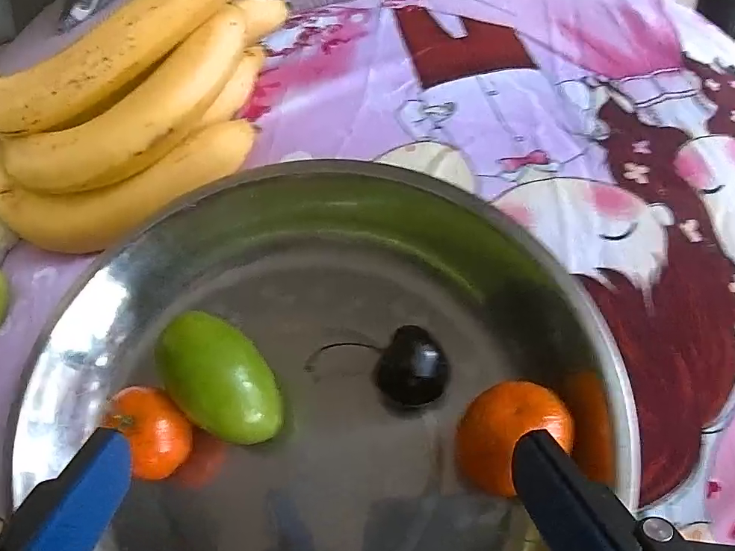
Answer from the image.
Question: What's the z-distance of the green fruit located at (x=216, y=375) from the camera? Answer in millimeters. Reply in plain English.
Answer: From the lens, the green fruit located at (x=216, y=375) is about 154 mm away.

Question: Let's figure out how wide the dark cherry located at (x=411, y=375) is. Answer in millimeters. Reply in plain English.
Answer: The true width of the dark cherry located at (x=411, y=375) is 25 mm.

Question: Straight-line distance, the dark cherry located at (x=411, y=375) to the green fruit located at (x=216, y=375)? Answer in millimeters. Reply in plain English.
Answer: The estimated distance from the green fruit located at (x=216, y=375) to the dark cherry located at (x=411, y=375) is 67 mm.

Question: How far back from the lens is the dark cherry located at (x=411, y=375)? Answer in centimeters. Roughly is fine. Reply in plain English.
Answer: In this image, the depth of the dark cherry located at (x=411, y=375) is roughly 15 cm.

